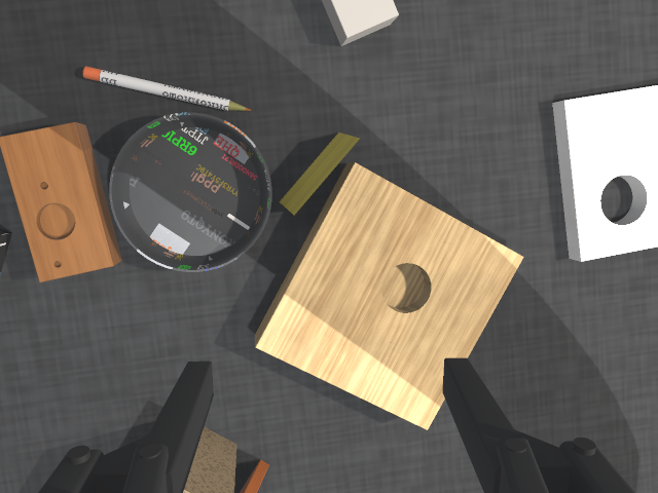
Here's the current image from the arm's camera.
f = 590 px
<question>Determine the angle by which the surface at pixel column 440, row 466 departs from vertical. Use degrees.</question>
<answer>90</answer>
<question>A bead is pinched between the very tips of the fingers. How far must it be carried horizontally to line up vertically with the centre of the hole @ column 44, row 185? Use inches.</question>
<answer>7.6</answer>
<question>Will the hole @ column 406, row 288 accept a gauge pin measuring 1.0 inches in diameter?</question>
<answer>Yes.</answer>
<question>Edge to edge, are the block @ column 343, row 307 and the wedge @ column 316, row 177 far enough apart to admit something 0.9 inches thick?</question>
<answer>No.</answer>
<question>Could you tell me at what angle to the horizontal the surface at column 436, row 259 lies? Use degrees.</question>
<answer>0</answer>
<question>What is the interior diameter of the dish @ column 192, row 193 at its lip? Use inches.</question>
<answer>5.1</answer>
